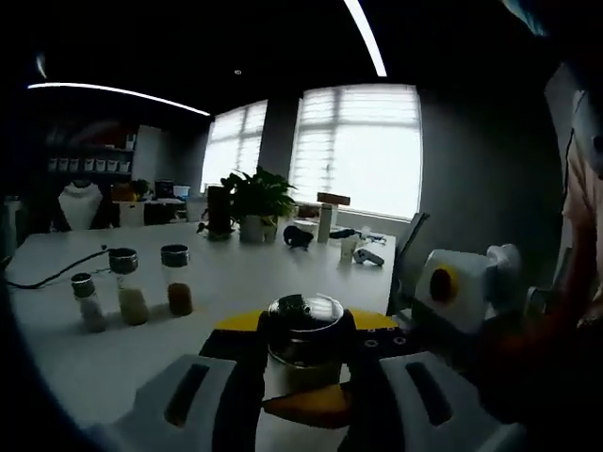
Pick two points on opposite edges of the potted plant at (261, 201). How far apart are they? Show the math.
True size ≈ 33.8 cm
Opposite edges: (254, 175), (272, 241)
Apparent size = √((272 − 254)² + (241 − 175)²) = 68 px
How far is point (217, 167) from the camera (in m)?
3.498
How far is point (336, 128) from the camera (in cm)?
237.3
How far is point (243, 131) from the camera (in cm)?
314.3
